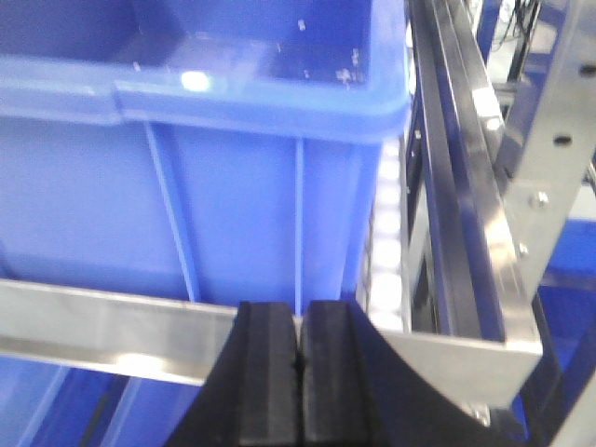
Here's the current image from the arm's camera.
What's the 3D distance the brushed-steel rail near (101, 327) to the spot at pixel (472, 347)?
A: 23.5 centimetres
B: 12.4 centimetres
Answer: A
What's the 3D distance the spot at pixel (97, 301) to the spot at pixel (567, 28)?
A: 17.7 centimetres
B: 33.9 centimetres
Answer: B
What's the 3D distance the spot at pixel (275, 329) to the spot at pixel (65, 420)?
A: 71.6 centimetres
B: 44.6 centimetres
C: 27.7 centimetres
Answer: A
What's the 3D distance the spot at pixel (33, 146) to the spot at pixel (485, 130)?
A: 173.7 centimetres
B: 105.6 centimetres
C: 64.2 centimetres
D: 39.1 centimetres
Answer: D
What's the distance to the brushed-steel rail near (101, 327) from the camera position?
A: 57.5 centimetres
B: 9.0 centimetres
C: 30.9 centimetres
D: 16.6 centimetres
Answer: C
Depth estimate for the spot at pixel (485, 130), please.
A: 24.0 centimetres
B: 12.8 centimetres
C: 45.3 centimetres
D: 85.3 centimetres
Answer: C
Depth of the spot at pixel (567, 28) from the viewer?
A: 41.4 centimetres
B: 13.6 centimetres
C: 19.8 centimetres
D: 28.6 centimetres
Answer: D
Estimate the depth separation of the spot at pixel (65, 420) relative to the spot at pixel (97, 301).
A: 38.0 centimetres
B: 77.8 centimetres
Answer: A
